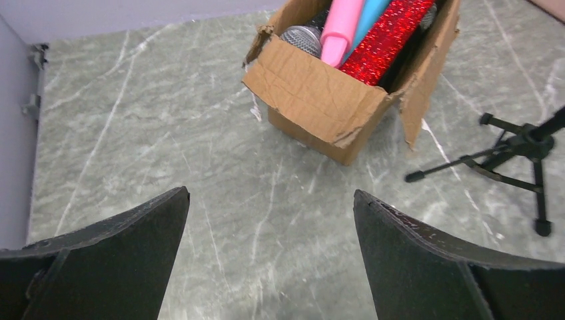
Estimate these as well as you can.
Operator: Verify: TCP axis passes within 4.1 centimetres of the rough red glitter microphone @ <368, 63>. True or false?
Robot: false
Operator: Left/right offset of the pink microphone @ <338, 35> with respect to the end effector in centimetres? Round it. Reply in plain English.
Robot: About 6 centimetres right.
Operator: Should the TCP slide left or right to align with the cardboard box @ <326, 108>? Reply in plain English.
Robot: Right, judging by the image.
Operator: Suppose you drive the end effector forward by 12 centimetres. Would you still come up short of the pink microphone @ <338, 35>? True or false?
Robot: true
